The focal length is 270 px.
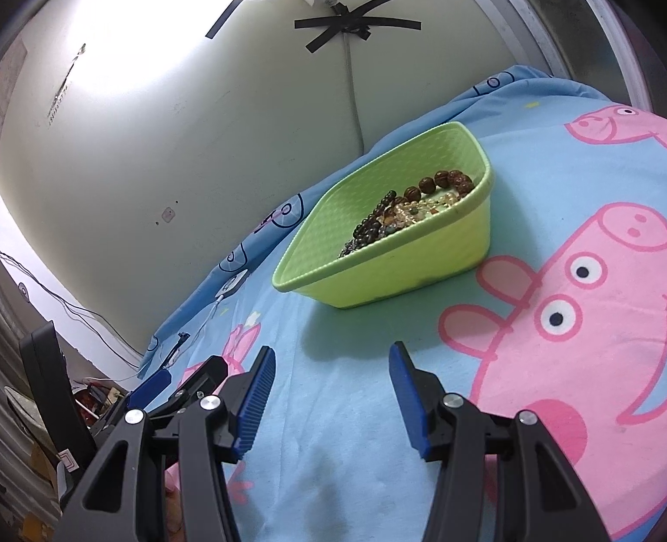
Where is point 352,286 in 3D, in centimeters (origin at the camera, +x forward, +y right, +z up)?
(17.1, 1.2, -1.0)

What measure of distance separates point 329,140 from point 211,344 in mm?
383

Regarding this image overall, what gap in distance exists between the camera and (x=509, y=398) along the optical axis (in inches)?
3.33

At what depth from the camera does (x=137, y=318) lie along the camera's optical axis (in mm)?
633

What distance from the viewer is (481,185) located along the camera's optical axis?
0.345ft

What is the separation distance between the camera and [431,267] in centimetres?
14.7

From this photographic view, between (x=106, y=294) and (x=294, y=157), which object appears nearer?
(x=294, y=157)

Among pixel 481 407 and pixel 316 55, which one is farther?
pixel 316 55

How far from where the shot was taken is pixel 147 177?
1.399ft

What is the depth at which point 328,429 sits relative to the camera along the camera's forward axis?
5.28 inches

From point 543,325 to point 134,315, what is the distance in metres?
0.88

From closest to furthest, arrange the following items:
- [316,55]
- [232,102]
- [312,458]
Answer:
[312,458]
[316,55]
[232,102]

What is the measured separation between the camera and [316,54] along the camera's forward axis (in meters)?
0.33

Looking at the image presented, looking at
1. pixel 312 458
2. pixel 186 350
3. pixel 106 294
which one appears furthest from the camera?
pixel 106 294

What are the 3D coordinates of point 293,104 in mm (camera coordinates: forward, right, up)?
(379, -65, 277)

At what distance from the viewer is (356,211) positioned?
299 mm

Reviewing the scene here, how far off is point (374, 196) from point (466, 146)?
0.12 metres

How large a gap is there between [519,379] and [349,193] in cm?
25.4

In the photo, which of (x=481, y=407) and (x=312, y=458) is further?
(x=312, y=458)

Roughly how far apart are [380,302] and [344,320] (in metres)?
0.03

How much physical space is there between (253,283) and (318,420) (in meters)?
0.32

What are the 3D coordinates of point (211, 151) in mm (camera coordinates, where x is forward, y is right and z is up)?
(415, -219, 219)

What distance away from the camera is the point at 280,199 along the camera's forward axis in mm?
471
